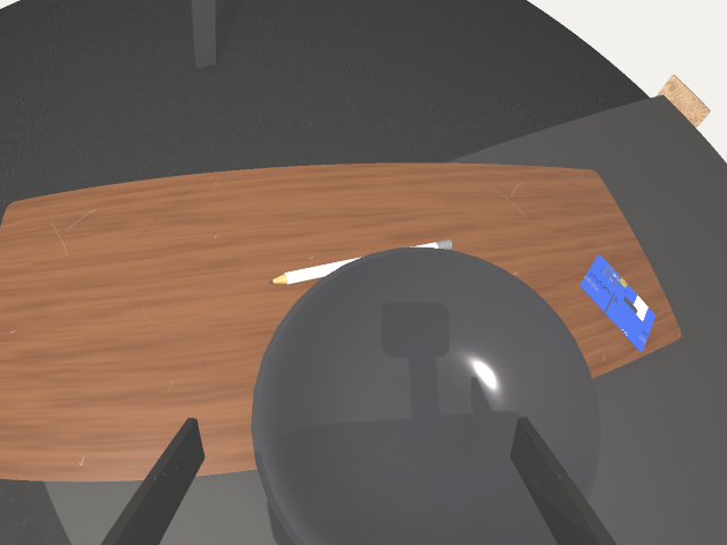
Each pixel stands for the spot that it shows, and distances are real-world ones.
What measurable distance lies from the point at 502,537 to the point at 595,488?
0.106 meters

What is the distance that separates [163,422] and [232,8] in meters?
2.880

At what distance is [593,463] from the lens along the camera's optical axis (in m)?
0.169

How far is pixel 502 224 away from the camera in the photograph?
1.038ft

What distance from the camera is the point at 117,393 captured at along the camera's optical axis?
19.1 cm

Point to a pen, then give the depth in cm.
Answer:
(328, 267), 25.3 cm

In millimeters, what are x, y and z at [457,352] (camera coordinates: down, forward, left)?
(50, 239, -58)

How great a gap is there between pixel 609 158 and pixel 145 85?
204.4cm

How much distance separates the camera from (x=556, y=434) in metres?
0.200

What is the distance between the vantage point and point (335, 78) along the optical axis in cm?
192.3

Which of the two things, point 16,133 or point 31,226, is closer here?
point 31,226

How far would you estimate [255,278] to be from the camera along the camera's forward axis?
24.7 cm

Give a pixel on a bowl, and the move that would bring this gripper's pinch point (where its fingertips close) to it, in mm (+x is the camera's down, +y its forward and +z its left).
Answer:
(418, 404), offset (23, 107, -34)

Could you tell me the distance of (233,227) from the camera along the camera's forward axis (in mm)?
262

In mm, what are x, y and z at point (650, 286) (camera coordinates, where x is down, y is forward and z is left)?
(14, 325, -287)

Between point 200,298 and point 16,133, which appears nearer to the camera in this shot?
point 200,298

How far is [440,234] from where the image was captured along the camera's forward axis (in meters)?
0.296

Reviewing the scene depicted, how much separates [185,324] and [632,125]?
67.1 centimetres

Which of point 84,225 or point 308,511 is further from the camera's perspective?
point 84,225

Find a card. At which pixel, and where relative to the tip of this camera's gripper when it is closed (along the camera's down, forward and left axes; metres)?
(618, 302), offset (-0.028, 0.186, -0.229)
